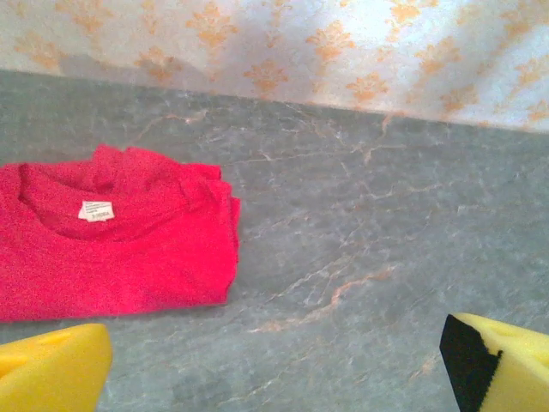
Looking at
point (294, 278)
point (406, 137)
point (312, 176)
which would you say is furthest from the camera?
point (406, 137)

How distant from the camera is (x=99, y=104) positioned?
434 mm

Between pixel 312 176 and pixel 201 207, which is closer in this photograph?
pixel 201 207

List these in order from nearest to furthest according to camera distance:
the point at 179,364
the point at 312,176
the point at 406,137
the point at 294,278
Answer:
the point at 179,364 < the point at 294,278 < the point at 312,176 < the point at 406,137

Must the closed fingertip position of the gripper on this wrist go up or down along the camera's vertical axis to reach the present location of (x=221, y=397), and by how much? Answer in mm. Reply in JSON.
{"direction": "down", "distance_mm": 138}

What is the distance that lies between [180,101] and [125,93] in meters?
0.073

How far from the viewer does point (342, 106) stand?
494 millimetres

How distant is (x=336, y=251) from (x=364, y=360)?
11.6 centimetres

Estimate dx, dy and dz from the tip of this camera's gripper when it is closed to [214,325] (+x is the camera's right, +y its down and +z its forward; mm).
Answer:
(-56, 82, 237)

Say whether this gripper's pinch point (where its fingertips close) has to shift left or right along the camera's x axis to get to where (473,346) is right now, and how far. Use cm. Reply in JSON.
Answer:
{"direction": "right", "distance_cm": 4.7}

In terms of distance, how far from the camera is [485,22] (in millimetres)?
387

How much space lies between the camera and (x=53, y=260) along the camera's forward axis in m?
0.296

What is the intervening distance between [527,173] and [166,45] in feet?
1.733

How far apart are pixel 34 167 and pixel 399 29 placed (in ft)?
1.392

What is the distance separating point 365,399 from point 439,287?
0.496ft

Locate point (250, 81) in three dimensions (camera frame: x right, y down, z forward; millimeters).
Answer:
(-28, -171, 457)

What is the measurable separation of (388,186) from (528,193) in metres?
0.212

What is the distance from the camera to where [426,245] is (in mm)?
406

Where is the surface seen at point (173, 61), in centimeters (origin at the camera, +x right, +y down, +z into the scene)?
(-12.4, -18.6, 43.0)

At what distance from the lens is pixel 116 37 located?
15.73 inches

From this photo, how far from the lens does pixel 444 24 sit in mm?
389

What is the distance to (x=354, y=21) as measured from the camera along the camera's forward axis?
0.385 metres

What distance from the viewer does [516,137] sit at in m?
0.520

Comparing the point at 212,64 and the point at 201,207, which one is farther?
the point at 212,64

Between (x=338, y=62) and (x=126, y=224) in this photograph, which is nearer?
(x=126, y=224)

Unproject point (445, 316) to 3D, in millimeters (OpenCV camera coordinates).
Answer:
(193, 120, 368)

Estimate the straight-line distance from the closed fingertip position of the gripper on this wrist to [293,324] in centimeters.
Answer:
26.3
